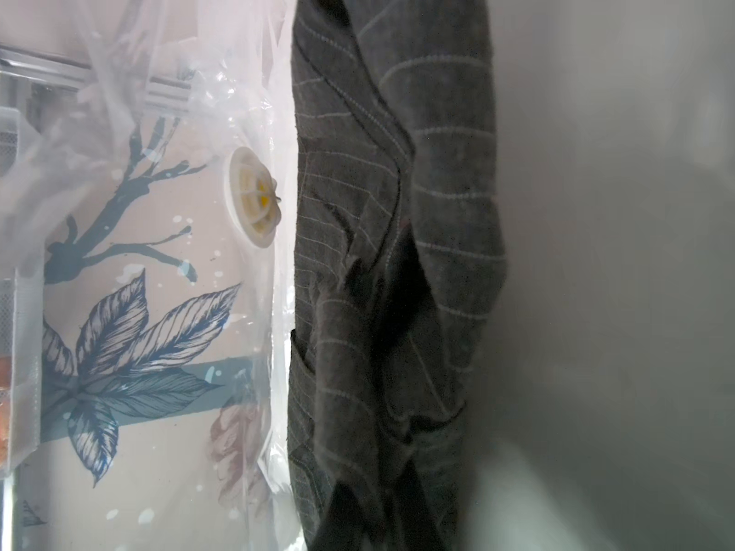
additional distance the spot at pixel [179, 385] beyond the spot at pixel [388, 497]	19.5in
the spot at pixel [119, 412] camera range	20.7in
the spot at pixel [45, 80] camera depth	19.3in
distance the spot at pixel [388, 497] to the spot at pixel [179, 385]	24.4in
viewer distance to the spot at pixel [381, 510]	2.7in
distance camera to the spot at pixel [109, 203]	21.1in
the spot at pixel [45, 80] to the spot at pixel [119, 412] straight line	20.2in
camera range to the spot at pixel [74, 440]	19.7in
